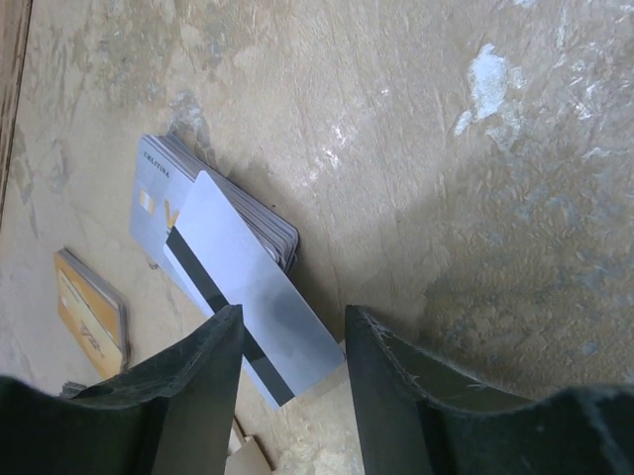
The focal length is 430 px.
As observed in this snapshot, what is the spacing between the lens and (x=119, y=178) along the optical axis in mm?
229

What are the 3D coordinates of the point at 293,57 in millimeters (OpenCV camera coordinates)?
(-8, -58, 138)

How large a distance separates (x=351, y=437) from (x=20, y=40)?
287 mm

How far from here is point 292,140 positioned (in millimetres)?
148

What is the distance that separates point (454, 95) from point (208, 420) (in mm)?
98

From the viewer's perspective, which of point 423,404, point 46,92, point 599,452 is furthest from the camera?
point 46,92

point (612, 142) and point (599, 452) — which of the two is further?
point (612, 142)

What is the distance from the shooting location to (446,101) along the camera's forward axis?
0.371 ft

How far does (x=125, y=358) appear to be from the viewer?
11.04 inches

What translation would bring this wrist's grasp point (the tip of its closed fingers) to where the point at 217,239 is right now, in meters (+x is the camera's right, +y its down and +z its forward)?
(-0.029, -0.027, 0.015)

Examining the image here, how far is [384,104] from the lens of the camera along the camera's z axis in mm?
124

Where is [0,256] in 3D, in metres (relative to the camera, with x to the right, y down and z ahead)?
(-0.328, 0.020, 0.427)

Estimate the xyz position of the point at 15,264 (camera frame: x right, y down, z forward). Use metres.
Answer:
(-0.292, 0.026, 0.400)

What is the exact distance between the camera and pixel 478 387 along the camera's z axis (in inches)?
3.10

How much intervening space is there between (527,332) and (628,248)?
3.3 cm

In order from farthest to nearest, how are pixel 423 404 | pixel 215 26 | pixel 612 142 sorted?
pixel 215 26 > pixel 612 142 > pixel 423 404

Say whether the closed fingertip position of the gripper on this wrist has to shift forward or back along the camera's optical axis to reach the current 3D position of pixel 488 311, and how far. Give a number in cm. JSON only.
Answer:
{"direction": "back", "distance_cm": 2.6}

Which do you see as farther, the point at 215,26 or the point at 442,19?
the point at 215,26

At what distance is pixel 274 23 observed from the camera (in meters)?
0.139

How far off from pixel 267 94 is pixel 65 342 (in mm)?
335

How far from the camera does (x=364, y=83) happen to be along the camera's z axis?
0.413 feet

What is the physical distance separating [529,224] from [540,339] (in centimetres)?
3.2

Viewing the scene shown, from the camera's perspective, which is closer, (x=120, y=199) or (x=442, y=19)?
(x=442, y=19)

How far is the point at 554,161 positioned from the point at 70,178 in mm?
271

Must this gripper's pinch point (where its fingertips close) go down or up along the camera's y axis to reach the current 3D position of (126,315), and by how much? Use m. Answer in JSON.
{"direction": "down", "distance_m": 0.022}

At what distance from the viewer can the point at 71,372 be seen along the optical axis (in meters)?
0.384

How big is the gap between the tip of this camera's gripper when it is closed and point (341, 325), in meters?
0.020
